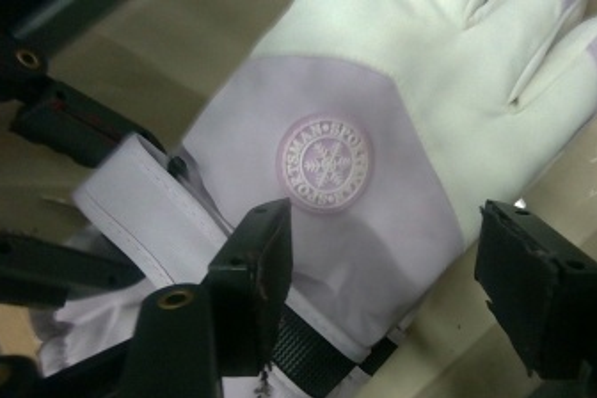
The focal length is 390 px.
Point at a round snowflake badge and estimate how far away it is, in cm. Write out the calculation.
Location: (326, 148)
Endpoints: (312, 210), (335, 119)
Span in the image = sqrt((335 - 312)**2 + (210 - 119)**2) = 94 px
Real span ~ 2.9 cm
Depth = focal length * real span / span in the image = 390 * 2.9 / 94 = 12.0 cm
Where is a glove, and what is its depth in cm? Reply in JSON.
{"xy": [398, 109], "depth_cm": 12.0}
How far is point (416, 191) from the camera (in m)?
0.123
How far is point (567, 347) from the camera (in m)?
0.069
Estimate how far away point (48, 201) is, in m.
0.169
